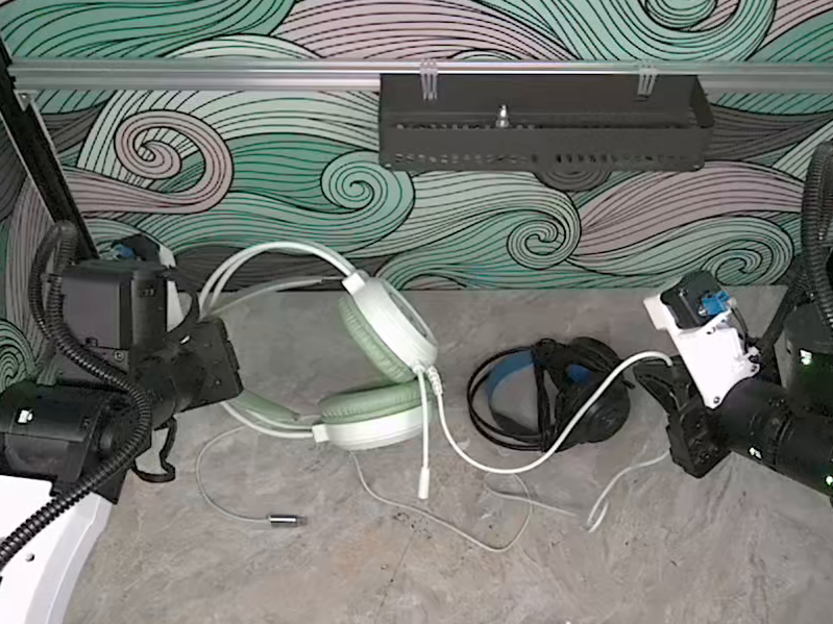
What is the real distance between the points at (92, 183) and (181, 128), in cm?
18.1
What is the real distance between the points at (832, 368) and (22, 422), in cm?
47.5
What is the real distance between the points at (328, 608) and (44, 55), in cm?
78.6
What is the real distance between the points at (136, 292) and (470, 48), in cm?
63.9
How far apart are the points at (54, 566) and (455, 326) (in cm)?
84.7
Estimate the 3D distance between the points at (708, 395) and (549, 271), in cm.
73.7
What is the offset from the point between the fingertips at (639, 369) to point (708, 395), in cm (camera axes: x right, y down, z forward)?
2.1, 1.7, -10.3
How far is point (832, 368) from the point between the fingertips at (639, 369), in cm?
21.3
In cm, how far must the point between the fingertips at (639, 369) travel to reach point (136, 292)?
40.4
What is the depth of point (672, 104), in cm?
99.4
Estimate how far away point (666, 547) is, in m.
0.96
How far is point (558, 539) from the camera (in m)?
0.96
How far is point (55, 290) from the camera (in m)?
0.49
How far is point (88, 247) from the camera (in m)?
1.20
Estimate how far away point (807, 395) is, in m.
0.46
